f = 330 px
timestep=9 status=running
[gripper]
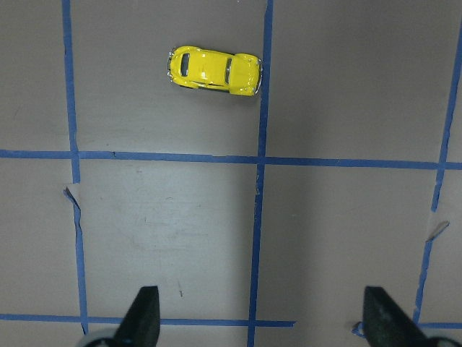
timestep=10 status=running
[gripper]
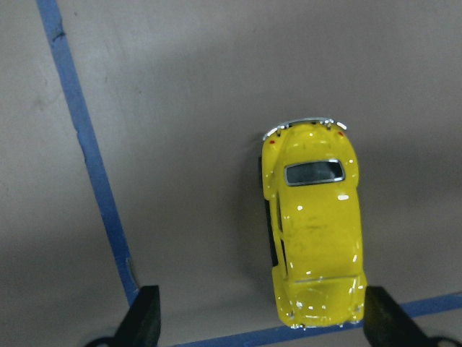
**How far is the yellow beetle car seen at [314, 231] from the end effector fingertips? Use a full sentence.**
From the end effector fingertips to the yellow beetle car seen at [314, 231] it is 4.1 centimetres.

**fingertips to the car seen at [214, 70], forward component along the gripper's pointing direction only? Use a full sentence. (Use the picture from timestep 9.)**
The along-axis distance from the fingertips to the car seen at [214, 70] works out to 24.4 centimetres.

